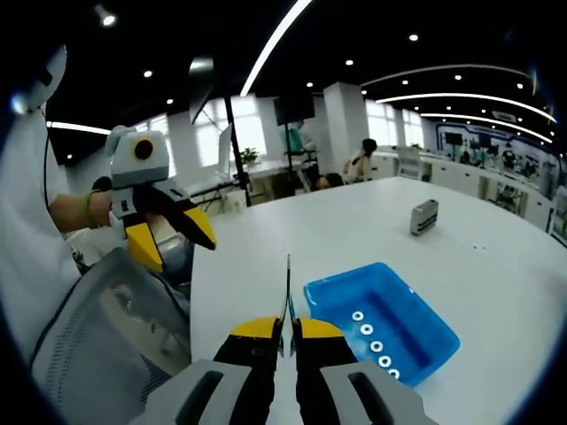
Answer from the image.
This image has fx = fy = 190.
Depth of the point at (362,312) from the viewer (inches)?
8.8 inches
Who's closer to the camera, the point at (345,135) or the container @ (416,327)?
the container @ (416,327)
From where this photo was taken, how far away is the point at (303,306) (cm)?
25.5 centimetres
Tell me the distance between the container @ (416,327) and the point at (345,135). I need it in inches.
163.5 inches
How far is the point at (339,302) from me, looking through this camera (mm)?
238 millimetres
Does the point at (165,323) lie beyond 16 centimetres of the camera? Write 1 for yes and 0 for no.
1
